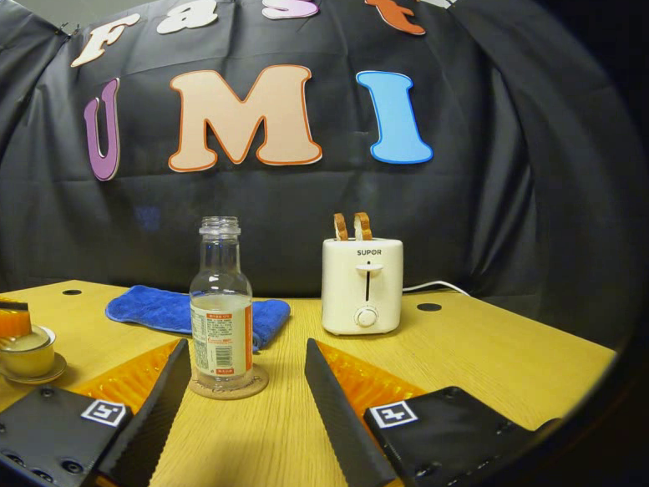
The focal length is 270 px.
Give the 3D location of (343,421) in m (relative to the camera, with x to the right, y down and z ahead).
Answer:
(0.013, 0.075, 0.079)

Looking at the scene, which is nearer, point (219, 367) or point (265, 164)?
point (219, 367)

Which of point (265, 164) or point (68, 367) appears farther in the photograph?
point (265, 164)

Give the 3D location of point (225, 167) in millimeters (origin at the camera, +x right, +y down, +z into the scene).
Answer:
(-230, -208, 582)

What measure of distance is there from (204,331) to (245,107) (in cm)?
60.0

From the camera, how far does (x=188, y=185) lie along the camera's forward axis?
581 mm

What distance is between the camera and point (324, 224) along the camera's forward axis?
2.045 feet

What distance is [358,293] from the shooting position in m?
0.40

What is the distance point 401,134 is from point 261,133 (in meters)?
0.35

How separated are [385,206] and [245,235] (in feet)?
1.13

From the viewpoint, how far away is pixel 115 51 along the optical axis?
496 mm

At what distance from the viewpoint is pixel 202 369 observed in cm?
22.4

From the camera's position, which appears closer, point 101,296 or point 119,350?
point 119,350

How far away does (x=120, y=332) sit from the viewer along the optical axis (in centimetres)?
32.6

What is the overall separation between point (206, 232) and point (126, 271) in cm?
58.6

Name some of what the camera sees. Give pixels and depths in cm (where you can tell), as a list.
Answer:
- white toaster [362, 285]: 39.9 cm
- round coaster [255, 386]: 24.8 cm
- wooden table [472, 356]
- teacup [27, 356]

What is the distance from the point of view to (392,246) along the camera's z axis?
1.303 ft

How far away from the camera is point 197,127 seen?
21.99 inches
